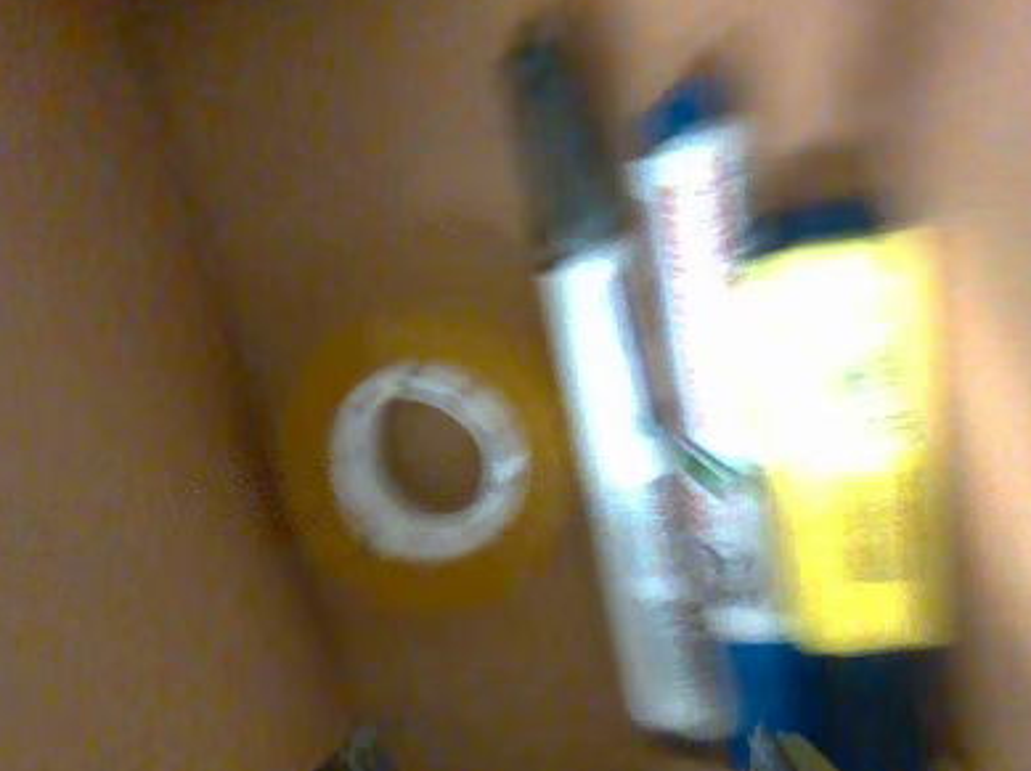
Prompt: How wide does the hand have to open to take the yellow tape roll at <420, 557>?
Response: 5.8 cm

